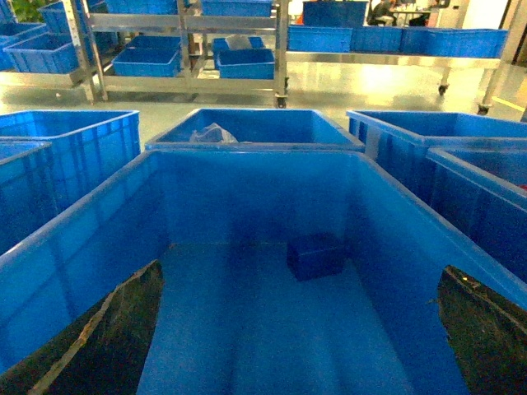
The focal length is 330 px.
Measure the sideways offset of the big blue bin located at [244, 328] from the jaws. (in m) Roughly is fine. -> 0.04 left
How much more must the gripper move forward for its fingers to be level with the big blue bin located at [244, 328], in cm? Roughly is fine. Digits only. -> 18
